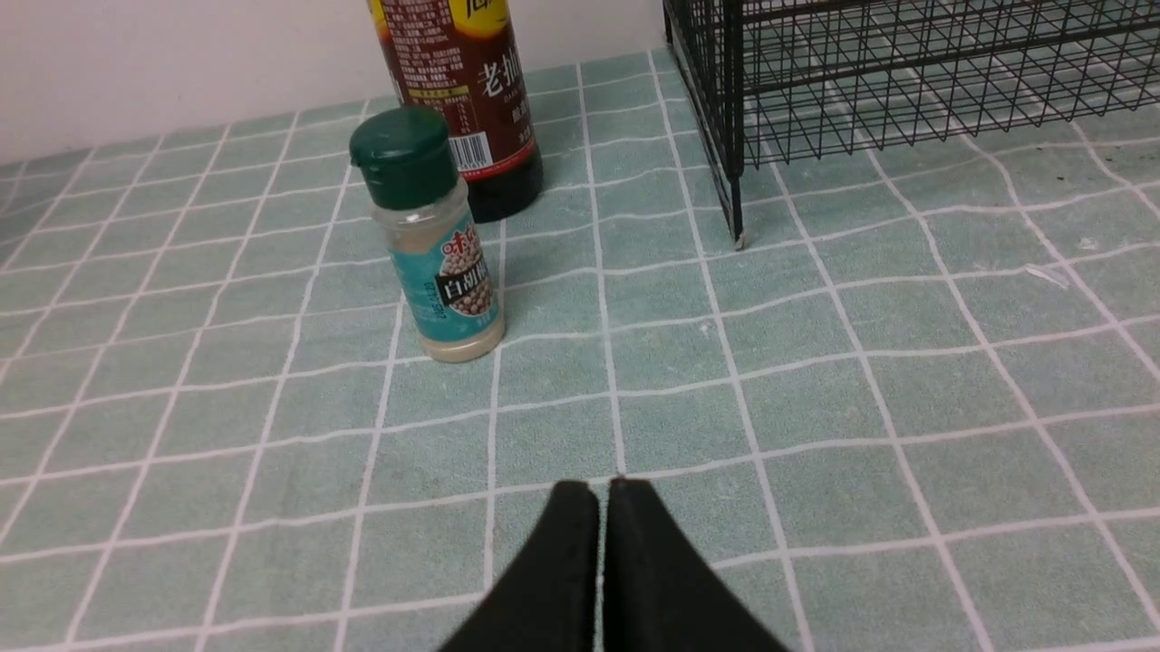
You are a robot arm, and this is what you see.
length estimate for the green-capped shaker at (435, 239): 0.11 meters
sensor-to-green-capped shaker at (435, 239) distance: 0.31 meters
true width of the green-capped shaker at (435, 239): 0.03 meters
